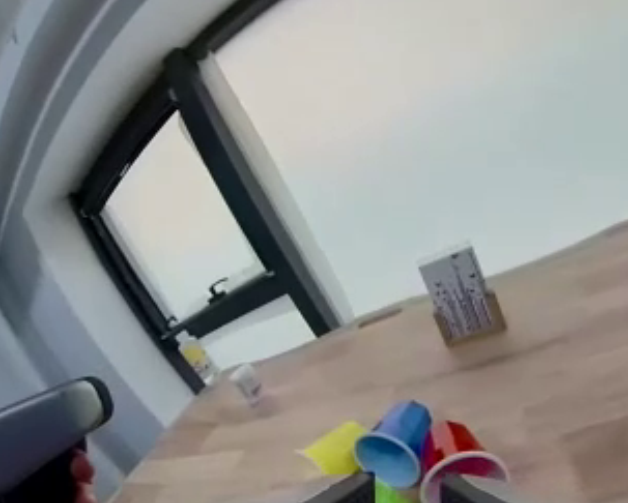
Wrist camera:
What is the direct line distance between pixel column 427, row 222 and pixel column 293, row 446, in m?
0.774 m
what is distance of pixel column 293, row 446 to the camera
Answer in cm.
43.2 cm
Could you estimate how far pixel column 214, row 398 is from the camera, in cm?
86.6 cm
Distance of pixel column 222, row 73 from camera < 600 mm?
Nope
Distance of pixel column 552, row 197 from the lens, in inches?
30.6 in
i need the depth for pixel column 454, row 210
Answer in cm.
91.8 cm
